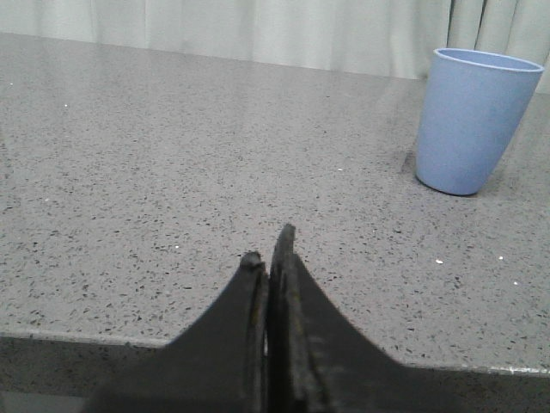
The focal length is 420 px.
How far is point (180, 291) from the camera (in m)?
0.22
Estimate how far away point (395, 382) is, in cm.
6.4
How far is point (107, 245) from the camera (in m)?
0.24
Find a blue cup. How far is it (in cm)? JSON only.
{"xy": [472, 120], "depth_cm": 31.3}
